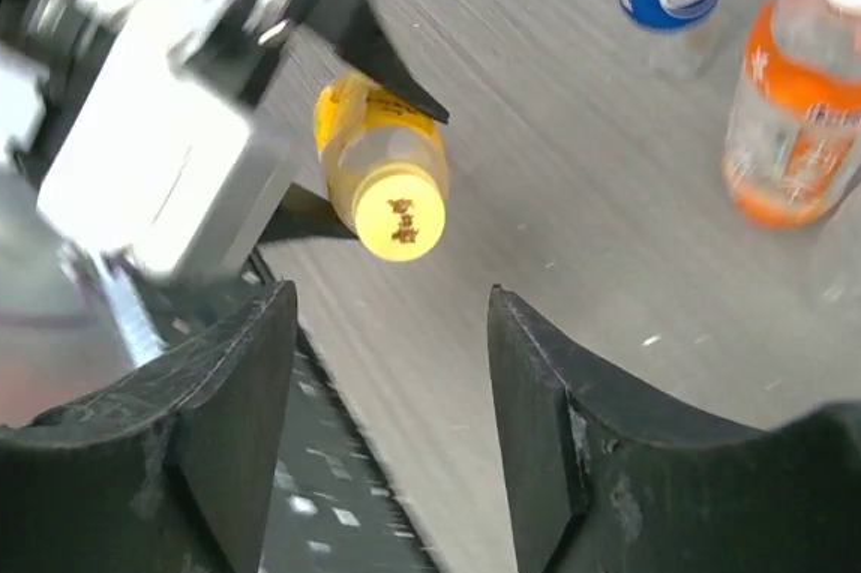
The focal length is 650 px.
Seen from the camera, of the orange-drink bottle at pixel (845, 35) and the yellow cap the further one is the orange-drink bottle.
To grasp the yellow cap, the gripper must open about 29 mm.
